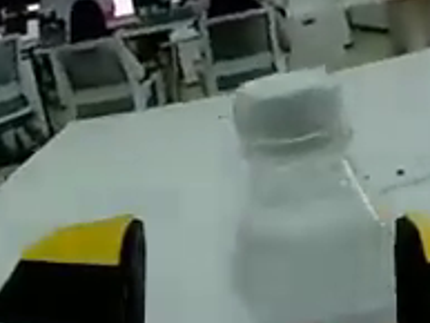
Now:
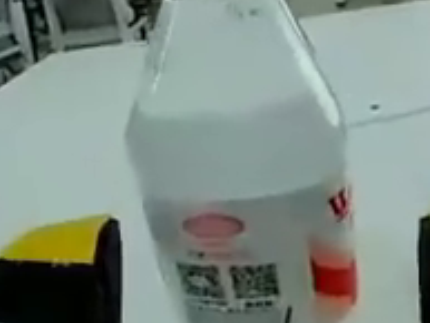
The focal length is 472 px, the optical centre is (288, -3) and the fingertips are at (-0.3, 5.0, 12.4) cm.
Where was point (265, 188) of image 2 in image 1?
[348, 304]
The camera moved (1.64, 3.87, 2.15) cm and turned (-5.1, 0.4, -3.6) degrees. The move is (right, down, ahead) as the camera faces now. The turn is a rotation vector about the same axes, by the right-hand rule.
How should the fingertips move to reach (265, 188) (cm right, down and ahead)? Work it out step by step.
In image 1: (348, 304)
Lens distortion: too large to triangulate
Depth ~ 10.3 cm
Right of the camera ~ -0.5 cm
Down from the camera ~ 4.4 cm
Offset = (right, down, depth) - fingertips = (-0.5, 4.4, 10.3) - (-0.3, 5.0, 12.4) = (-0.2, -0.6, -2.1) cm
Between the fingers? yes
